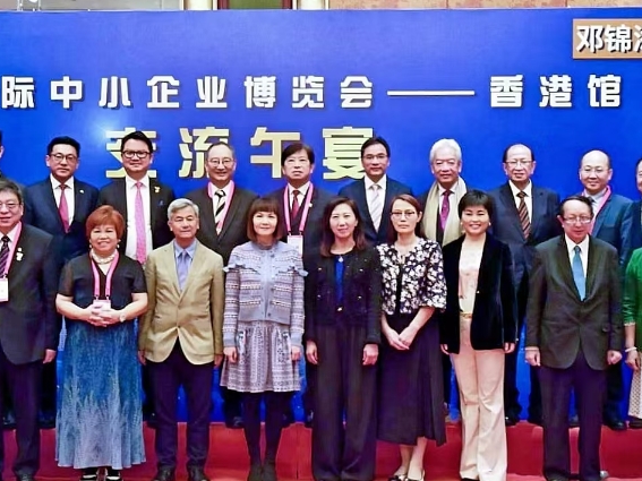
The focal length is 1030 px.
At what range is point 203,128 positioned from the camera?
5.17m

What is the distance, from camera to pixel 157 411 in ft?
14.7

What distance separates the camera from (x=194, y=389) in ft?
14.7

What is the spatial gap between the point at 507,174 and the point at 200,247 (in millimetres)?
1481

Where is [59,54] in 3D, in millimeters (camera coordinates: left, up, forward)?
(1309, 929, 5139)

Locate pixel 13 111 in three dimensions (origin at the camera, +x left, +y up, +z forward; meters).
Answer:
(1.54, 0.65, 5.13)

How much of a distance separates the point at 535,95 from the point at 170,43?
6.03 ft

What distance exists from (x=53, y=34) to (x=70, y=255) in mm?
1175

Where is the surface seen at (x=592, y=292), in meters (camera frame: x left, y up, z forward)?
(-1.17, -0.22, 4.47)

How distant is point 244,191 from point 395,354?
1.05 m

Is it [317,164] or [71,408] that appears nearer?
[71,408]

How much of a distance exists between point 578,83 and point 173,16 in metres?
2.04

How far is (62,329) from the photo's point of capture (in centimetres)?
509

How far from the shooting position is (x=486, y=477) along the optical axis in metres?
4.48

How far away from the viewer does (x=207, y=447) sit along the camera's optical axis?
15.0 feet

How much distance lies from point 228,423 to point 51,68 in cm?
197

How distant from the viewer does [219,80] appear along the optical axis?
5179mm

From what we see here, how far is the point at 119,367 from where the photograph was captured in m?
4.38

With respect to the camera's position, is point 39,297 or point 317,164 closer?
point 39,297

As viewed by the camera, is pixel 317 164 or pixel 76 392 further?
pixel 317 164

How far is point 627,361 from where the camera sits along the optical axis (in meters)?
4.53
